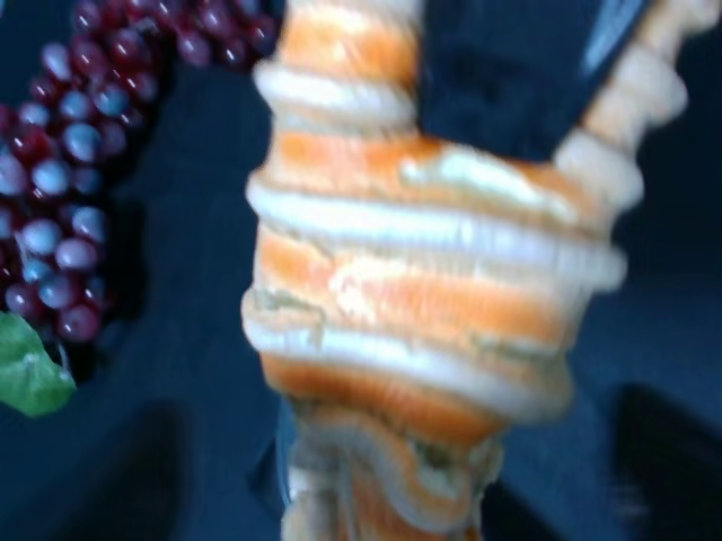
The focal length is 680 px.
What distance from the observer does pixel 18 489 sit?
0.375m

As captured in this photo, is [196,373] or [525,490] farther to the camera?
[196,373]

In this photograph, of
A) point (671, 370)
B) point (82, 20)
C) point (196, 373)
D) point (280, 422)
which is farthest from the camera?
point (82, 20)

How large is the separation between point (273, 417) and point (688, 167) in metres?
0.222

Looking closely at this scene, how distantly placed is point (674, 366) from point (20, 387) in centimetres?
32.3

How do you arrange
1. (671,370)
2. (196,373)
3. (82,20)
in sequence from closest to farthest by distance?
(671,370) → (196,373) → (82,20)

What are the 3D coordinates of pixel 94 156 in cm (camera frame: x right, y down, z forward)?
(-13.8, -5.8, 36.0)

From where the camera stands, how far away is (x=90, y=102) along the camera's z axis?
0.372 m

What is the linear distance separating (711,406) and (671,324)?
0.036 metres

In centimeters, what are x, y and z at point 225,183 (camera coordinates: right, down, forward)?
(-7.3, -4.5, 37.0)

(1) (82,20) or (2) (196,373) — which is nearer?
(2) (196,373)

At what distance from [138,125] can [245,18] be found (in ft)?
0.280

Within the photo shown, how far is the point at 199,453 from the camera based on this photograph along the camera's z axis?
0.346 meters

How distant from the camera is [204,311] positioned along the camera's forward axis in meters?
0.360

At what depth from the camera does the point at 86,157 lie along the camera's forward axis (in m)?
0.357

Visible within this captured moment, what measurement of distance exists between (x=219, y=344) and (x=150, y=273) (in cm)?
5.9

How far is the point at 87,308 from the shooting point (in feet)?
1.077

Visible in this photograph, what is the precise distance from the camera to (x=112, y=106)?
37.4 cm

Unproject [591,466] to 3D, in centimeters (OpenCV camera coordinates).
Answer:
(9.8, 8.4, 29.2)

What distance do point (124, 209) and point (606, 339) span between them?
0.859 ft

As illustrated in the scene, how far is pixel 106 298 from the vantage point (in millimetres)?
333

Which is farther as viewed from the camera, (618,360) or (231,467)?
(231,467)

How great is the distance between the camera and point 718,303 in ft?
0.942
